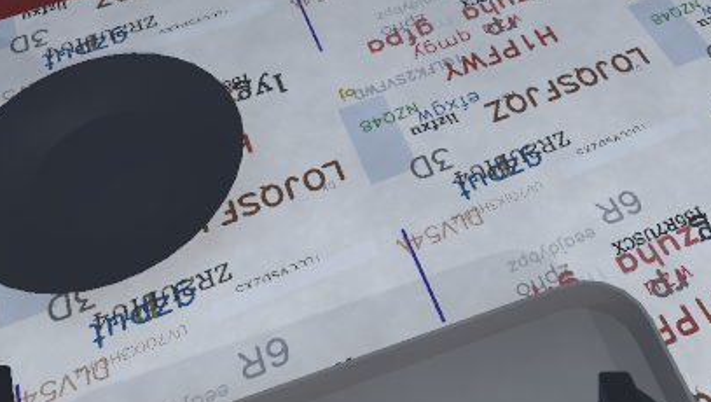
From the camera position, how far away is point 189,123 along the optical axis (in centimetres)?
49.9

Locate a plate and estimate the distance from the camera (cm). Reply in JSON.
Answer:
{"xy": [95, 173], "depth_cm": 49.3}

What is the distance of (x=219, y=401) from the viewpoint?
1.303 feet

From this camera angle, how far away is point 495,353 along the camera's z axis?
37.4 cm

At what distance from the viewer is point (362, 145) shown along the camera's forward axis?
0.471 metres

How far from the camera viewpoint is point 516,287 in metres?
0.395
